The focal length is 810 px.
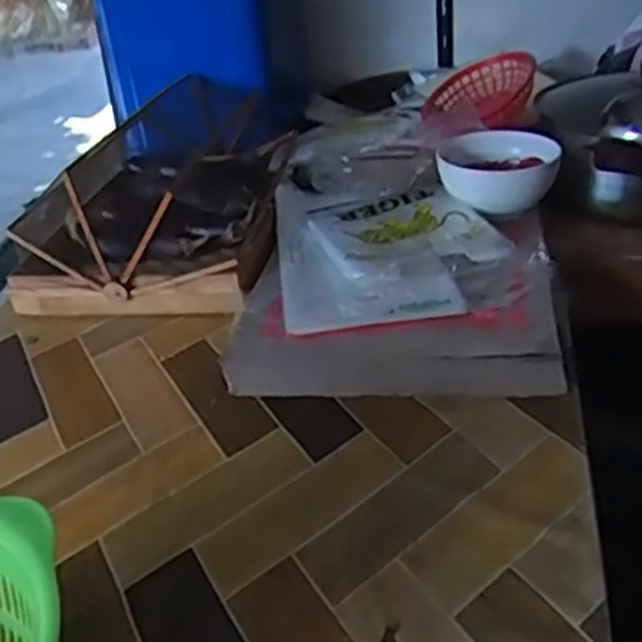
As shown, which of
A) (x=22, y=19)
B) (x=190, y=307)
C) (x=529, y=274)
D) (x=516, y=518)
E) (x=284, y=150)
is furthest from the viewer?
(x=22, y=19)

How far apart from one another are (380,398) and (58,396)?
0.949ft

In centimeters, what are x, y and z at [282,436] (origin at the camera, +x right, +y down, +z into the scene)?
(-3.0, 9.1, 64.1)

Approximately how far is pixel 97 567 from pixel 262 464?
143mm

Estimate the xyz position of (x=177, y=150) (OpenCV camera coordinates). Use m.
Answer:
(-0.195, -0.232, 1.081)

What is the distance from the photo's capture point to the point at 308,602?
1.643ft

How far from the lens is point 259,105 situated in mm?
1055

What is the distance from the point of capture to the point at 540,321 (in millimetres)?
677

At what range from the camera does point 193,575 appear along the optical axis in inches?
20.70

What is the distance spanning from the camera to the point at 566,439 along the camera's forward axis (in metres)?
0.60

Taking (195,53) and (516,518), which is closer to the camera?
(516,518)

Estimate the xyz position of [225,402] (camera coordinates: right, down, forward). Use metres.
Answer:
(-0.081, 0.068, 0.680)

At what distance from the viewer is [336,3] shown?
1389 mm

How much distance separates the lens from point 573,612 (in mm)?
476

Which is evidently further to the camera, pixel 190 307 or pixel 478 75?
pixel 478 75

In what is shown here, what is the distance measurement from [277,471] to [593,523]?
227mm

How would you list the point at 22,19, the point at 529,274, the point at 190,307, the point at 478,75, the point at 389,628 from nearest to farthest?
1. the point at 389,628
2. the point at 529,274
3. the point at 190,307
4. the point at 478,75
5. the point at 22,19

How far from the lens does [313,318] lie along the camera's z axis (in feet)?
2.33

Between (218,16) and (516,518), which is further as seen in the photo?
(218,16)

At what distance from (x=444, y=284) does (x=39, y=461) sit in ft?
1.24

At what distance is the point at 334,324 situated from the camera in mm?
700

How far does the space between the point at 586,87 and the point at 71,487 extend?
2.460ft

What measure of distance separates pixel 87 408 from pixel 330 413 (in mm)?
215
